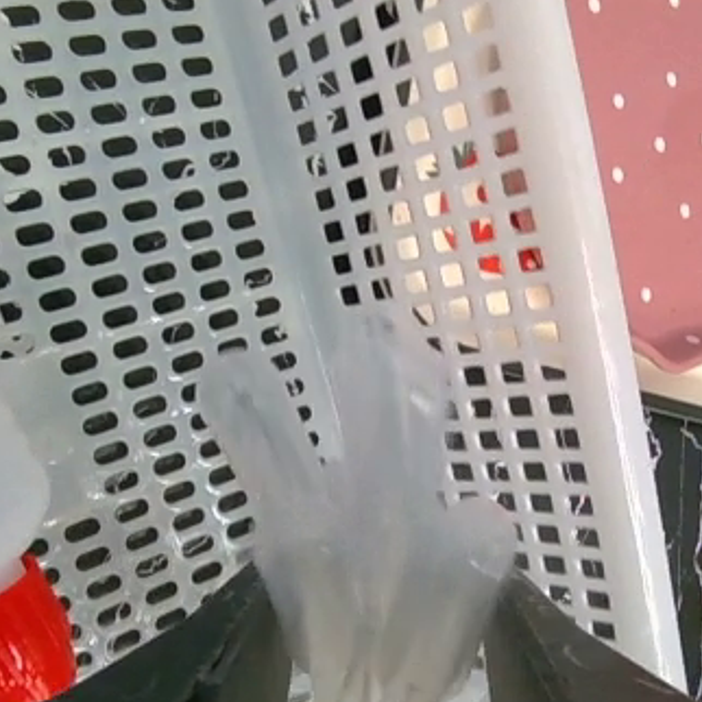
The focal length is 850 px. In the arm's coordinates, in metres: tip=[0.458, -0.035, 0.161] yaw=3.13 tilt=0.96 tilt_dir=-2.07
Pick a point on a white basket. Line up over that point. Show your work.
White basket: at (166, 149)
Where the gripper would land: (393, 574)
Offset right in the picture ≈ 0.005 m (as if seen from straight overhead; perspective puts the point's pixel left of the landing spot)
Offset up in the picture ≈ 0.108 m
Picture right, in the arm's axes = (cos(yaw), sin(yaw)) = (cos(3.13), sin(3.13)) = (-1.000, 0.012)
Picture up, in the arm's axes = (-sin(yaw), cos(yaw)) = (-0.012, -1.000)
Move = offset right × picture right + offset up × picture up = 0.005 × (-1.000, 0.012) + 0.108 × (-0.012, -1.000) = (-0.006, -0.108) m
New position = tip + move = (0.458, -0.035) + (-0.006, -0.108) = (0.452, -0.143) m
Distance to move = √((-0.006)² + (-0.108)²) = 0.108 m
Lined up already (within 0.02 m)? 0.108 ≥ 0.02, so no
